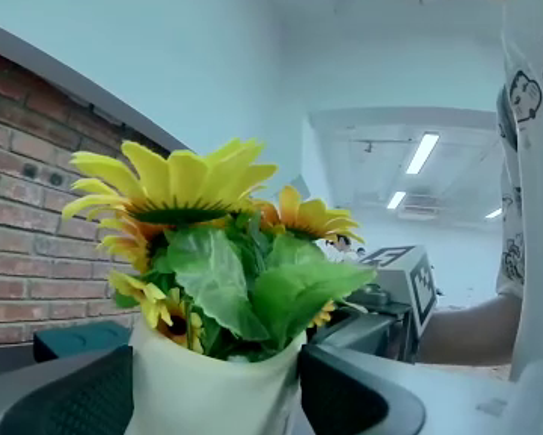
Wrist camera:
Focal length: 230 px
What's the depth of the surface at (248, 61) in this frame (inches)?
43.8 in
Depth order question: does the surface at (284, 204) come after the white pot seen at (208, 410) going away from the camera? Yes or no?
yes
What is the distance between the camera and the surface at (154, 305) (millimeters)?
82 mm
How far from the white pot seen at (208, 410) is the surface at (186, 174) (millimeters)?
100 mm
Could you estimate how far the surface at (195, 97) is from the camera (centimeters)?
73.4 cm
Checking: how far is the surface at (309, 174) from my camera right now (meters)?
1.568 m
